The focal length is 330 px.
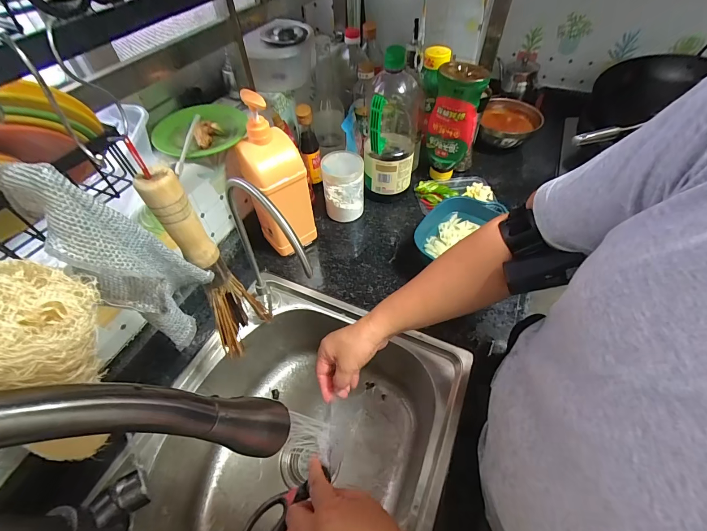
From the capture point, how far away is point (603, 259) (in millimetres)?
222

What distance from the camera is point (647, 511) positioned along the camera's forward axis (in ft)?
0.503

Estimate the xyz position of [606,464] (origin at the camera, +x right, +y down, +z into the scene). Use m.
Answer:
(0.139, 0.109, 0.179)

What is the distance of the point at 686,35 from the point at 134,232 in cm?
121.0

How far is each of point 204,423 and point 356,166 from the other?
1.801 ft

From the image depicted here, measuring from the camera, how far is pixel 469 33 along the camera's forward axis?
0.714m

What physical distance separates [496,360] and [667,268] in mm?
377

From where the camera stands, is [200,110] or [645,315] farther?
[200,110]

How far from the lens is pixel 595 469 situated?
0.185 meters

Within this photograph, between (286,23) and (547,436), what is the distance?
0.711 meters

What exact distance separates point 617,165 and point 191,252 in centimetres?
35.6

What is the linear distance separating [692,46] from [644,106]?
27.2 centimetres

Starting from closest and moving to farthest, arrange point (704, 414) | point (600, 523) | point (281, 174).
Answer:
point (704, 414)
point (600, 523)
point (281, 174)

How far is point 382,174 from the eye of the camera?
0.682 m

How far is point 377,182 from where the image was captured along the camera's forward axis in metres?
0.702

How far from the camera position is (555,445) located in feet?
0.753

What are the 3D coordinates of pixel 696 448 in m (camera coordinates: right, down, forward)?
(0.155, 0.082, 0.147)

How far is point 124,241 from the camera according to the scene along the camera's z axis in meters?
0.225

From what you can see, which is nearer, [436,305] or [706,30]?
[436,305]

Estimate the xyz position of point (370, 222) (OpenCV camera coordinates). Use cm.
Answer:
(3.7, -9.4, 70.9)

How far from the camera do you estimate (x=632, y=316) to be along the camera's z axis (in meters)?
0.188

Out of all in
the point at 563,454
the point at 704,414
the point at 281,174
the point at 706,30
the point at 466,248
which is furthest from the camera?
the point at 706,30

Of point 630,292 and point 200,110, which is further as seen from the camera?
point 200,110
